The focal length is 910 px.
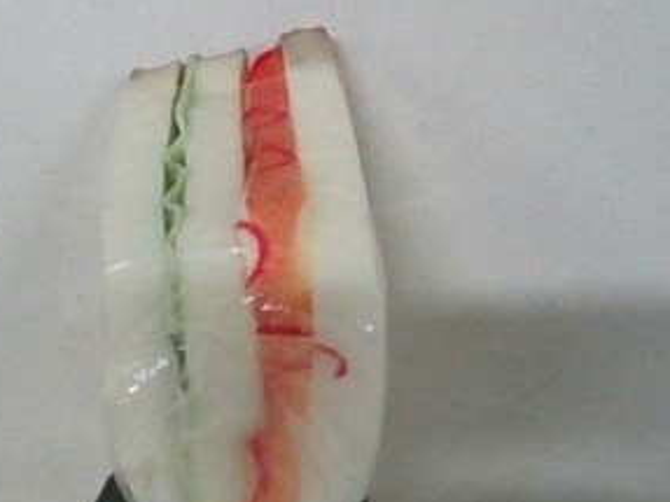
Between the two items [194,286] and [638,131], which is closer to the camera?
[194,286]

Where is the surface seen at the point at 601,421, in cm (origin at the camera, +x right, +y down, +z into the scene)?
(6.2, 4.0, 21.4)

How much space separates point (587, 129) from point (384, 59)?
0.05m

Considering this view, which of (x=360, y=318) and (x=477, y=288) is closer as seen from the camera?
(x=360, y=318)

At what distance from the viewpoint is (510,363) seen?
0.21 meters

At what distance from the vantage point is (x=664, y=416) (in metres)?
0.21

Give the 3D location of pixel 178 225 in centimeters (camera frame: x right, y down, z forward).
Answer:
(-2.5, -0.4, 14.4)

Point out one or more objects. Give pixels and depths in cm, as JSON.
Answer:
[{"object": "sandwich", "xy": [246, 290], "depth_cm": 13.7}]

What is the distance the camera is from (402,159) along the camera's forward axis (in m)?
0.21

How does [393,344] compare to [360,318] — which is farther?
[393,344]

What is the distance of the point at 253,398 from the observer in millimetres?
135

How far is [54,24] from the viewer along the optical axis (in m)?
0.21

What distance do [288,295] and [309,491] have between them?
0.03 metres

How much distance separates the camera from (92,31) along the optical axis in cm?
20.8

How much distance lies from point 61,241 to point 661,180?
140mm

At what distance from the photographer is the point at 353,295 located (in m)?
0.14

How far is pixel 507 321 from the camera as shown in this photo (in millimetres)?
212

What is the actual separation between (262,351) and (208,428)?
0.045 ft
